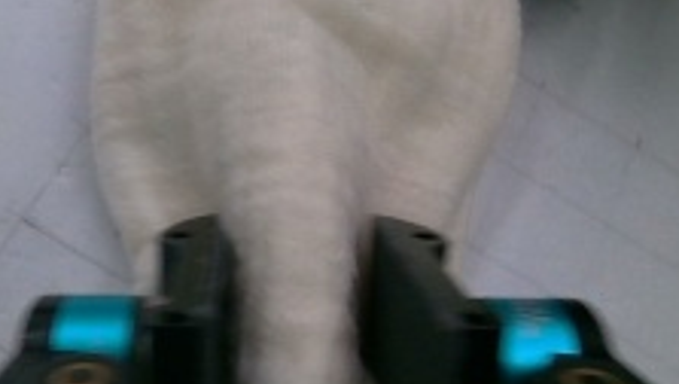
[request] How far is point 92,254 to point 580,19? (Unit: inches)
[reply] It's about 4.6 in.
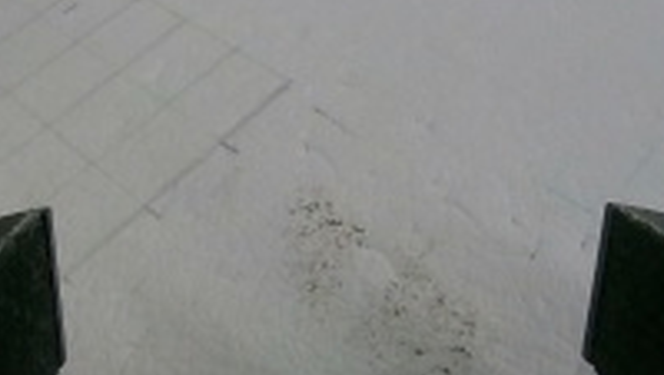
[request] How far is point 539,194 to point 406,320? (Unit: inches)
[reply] It's about 1.6 in.
